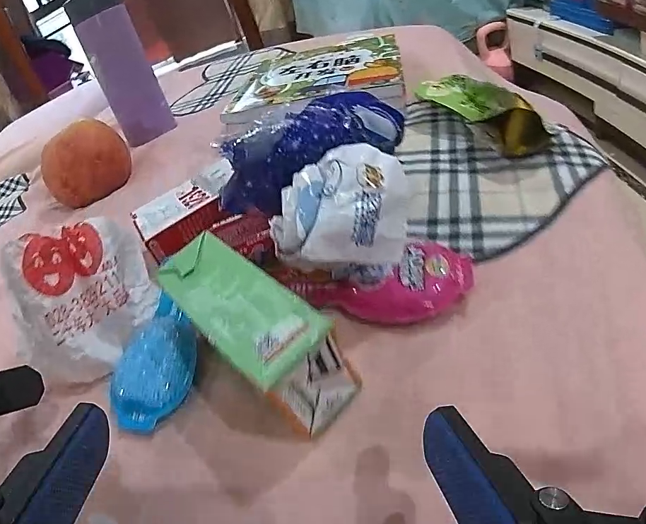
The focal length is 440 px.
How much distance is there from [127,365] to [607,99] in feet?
4.43

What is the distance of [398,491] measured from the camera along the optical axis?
133 mm

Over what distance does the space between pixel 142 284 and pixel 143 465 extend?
100 mm

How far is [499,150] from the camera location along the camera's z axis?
0.26m

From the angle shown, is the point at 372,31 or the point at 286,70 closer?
the point at 286,70

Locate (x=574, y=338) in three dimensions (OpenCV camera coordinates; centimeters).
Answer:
(10.6, 3.0, 15.8)

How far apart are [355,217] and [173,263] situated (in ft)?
0.26

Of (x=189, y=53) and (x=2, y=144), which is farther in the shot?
(x=189, y=53)

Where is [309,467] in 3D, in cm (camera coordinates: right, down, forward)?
(-0.3, 7.6, 14.8)

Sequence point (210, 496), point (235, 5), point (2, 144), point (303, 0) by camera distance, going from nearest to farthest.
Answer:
point (210, 496) → point (2, 144) → point (303, 0) → point (235, 5)

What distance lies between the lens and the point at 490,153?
0.887 feet

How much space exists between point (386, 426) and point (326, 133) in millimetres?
138

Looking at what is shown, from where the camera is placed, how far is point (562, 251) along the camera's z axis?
0.641 feet

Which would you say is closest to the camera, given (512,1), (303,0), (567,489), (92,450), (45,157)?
(92,450)

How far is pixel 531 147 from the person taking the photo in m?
0.25

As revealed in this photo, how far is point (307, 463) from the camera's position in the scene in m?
0.15

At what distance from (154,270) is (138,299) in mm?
55

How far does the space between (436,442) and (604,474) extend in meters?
0.07

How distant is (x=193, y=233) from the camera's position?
0.833 ft

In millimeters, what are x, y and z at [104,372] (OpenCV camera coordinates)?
(-113, 58, 202)

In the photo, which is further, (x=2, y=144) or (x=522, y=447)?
(x=2, y=144)

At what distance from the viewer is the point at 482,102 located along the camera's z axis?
0.935 ft

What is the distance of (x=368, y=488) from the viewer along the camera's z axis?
13.6 cm
